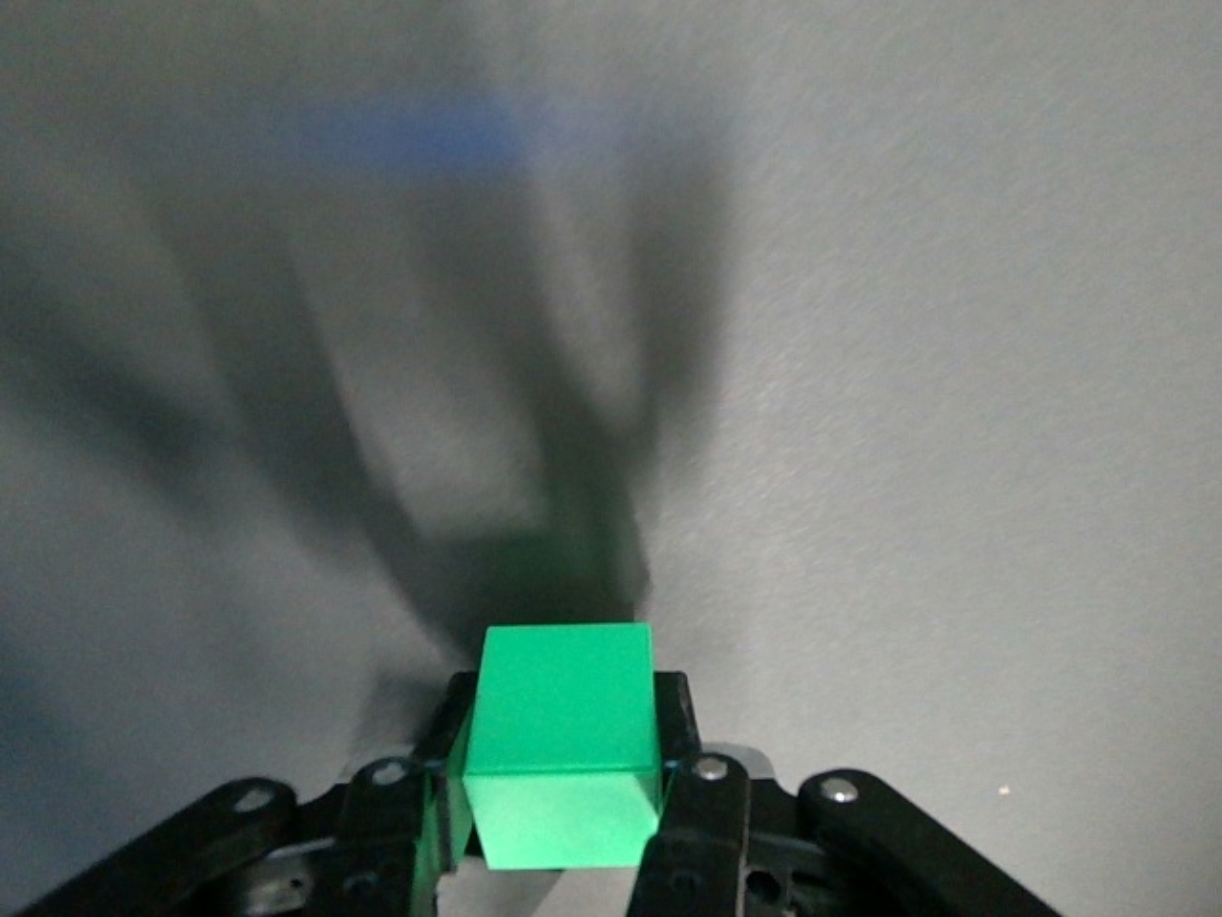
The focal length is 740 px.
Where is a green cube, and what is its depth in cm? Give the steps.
Pixel: (562, 782)
Edges: (562, 625), (562, 868)
Apparent size = 868 - 625 = 243 px
Actual size ≈ 4.5 cm
Distance = focal length * actual size / apparent size = 740 * 4.5 / 243 = 13.7 cm
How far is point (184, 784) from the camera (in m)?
0.191
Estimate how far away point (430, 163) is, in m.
0.112
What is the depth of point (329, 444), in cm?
13.8
